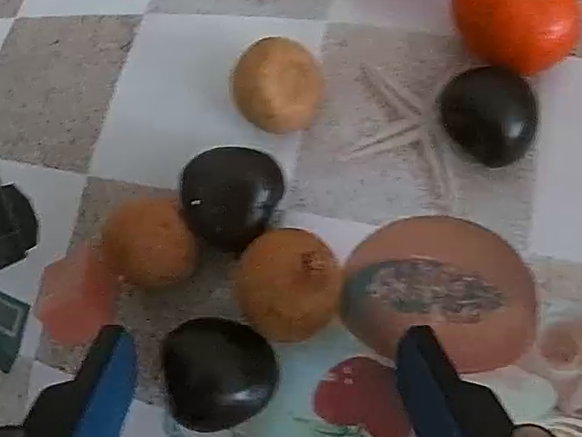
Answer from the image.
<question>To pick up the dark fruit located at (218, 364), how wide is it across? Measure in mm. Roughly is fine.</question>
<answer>27 millimeters</answer>
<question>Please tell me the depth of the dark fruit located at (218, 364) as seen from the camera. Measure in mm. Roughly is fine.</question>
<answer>117 millimeters</answer>
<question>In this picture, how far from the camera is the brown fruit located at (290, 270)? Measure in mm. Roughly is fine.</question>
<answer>117 millimeters</answer>
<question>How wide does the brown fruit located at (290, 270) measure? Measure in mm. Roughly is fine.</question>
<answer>24 millimeters</answer>
